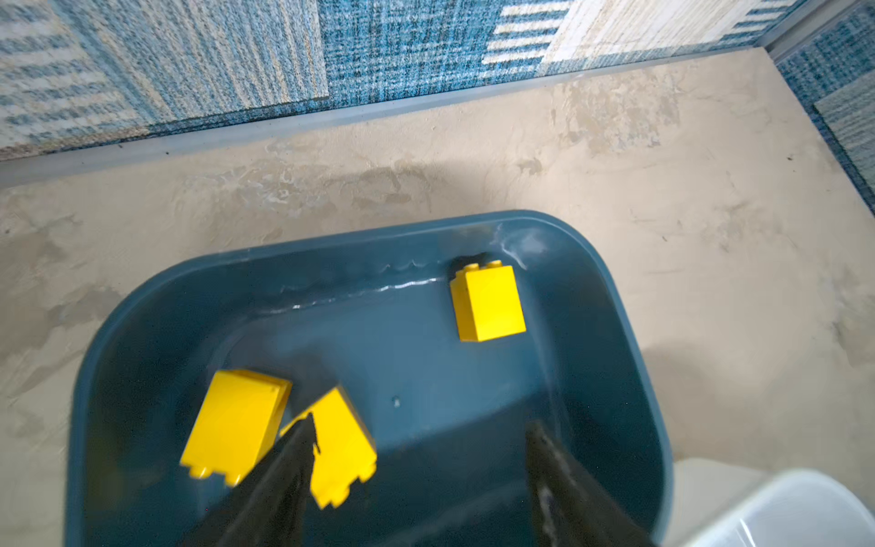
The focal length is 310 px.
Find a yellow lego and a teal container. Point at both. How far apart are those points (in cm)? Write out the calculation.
Yellow lego: at (487, 306), depth ≈ 18.4 cm
Teal container: at (320, 312), depth ≈ 19.3 cm
Difference across the image ≈ 10.3 cm
Depth difference = 19.3 − 18.4 = 0.9 cm
Straight-line distance = √(difference across the image² + depth difference²) = √(10.3² + 0.9²) = 10.3 cm
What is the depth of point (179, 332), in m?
0.150
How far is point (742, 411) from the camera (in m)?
0.234
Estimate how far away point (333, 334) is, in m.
0.192
